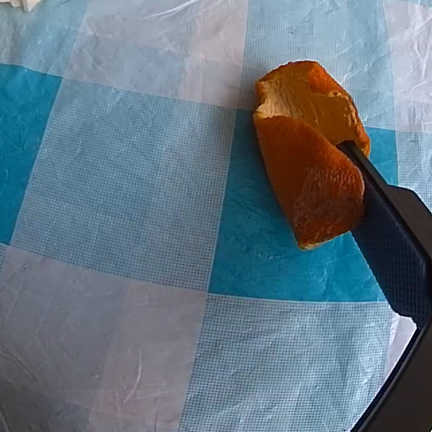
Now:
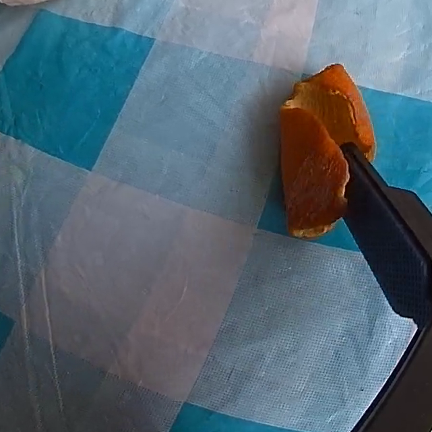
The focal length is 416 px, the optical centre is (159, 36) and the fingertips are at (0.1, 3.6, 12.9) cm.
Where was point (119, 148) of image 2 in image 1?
[37, 216]
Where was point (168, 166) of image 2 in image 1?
[97, 234]
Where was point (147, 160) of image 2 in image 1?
[71, 228]
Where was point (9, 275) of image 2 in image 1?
out of view
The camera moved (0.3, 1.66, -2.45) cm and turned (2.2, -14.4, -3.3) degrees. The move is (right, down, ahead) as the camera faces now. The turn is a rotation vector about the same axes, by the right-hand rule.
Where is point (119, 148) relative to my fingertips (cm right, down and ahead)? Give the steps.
Match in image 1: (37, 216)
Lens distortion: too large to triangulate
Depth by eye: about 13.4 cm
Right of the camera = (x - centre x) * depth / focal length = (119 - 159) * 13.4 / 416 = -1.3 cm
Down from the camera = (y - centre y) * depth / focal length = (148 - 36) * 13.4 / 416 = 3.6 cm
Offset = (right, down, depth) - fingertips = (-1.3, 3.6, 13.4) - (0.1, 3.6, 12.9) = (-1.4, 0.0, 0.5) cm
Between the fingers? yes
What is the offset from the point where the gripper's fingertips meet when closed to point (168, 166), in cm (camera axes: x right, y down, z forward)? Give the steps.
Match in image 1: (97, 234)
Lens distortion: too large to triangulate
Depth by eye: about 12.7 cm
Right of the camera = (x - centre x) * depth / focal length = (168 - 159) * 12.7 / 416 = 0.3 cm
Down from the camera = (y - centre y) * depth / focal length = (166 - 36) * 12.7 / 416 = 4.0 cm
Offset = (right, down, depth) - fingertips = (0.3, 4.0, 12.7) - (0.1, 3.6, 12.9) = (0.2, 0.4, -0.2) cm
Between the fingers? yes
